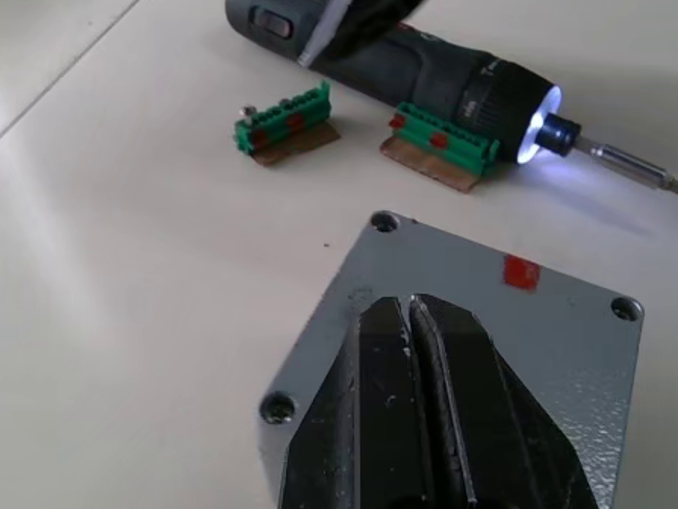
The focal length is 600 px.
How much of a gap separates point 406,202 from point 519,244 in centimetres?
5.1

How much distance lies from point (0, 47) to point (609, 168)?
1.029ft

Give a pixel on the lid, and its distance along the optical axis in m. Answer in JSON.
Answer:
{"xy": [553, 344], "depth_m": 0.144}

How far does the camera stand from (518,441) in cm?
6.2

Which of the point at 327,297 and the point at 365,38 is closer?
the point at 327,297

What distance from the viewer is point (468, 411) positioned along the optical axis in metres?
0.064

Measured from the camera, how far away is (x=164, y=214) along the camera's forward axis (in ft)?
0.805

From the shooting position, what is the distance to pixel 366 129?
0.935 feet

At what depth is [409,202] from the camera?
0.257 metres

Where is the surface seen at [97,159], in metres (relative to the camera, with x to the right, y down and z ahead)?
(-0.106, -0.042, 0.264)

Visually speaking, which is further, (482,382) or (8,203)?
(8,203)

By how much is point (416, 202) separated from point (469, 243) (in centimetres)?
8.9

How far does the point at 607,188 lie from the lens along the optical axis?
26.7 centimetres

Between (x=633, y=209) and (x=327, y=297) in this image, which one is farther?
(x=633, y=209)

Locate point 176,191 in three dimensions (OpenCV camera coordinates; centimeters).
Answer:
(-6.8, -2.6, 25.4)

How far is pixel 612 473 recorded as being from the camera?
12.2cm

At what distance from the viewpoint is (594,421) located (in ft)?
0.434

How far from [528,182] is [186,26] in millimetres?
204
